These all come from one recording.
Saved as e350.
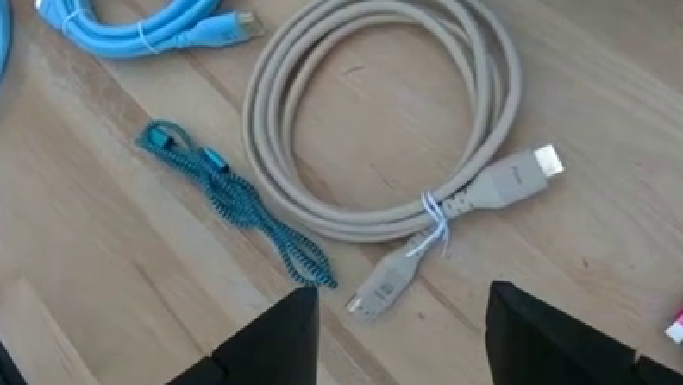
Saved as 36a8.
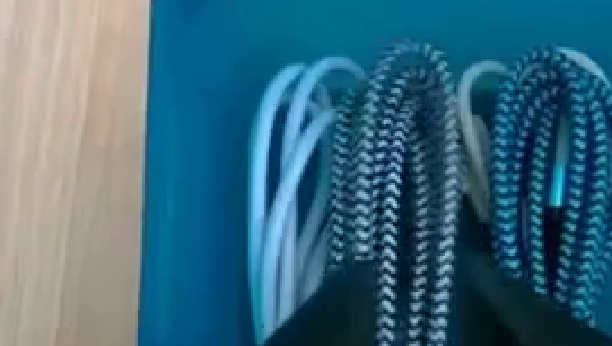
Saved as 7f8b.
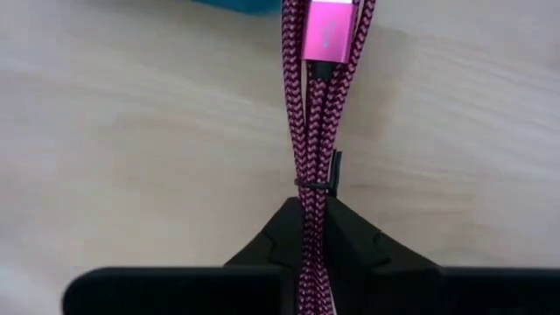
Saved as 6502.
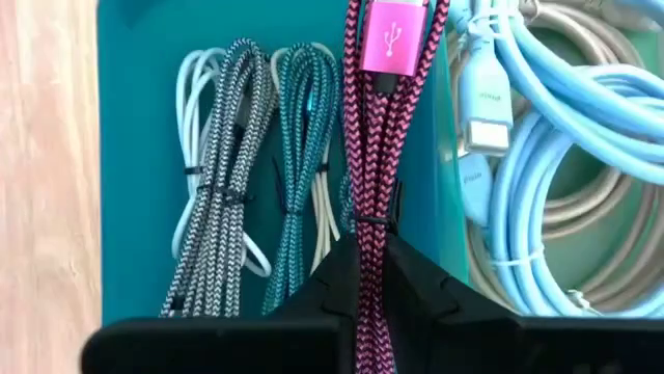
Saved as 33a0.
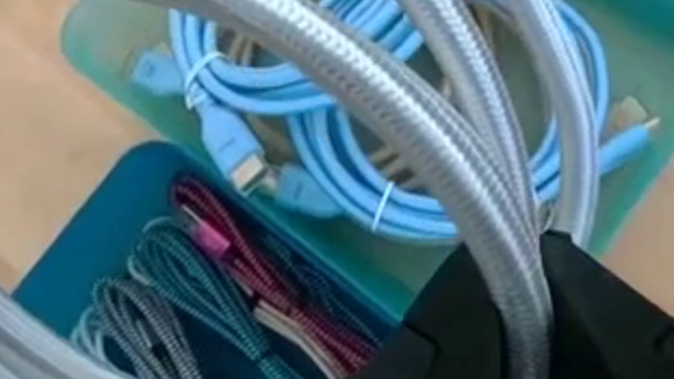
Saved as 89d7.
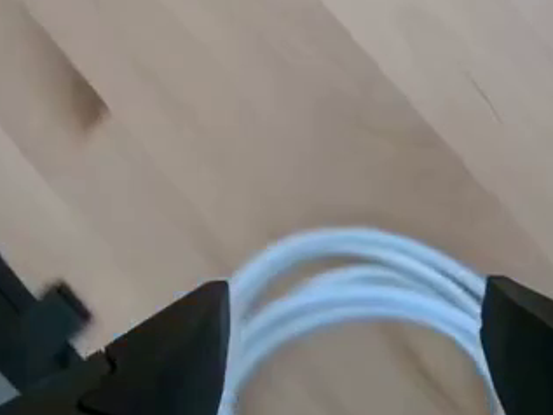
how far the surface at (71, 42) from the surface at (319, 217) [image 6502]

6.6 inches

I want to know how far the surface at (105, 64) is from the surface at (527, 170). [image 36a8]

4.0 inches

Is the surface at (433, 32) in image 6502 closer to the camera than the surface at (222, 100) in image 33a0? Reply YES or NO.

YES

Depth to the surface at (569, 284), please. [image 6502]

7.9 inches

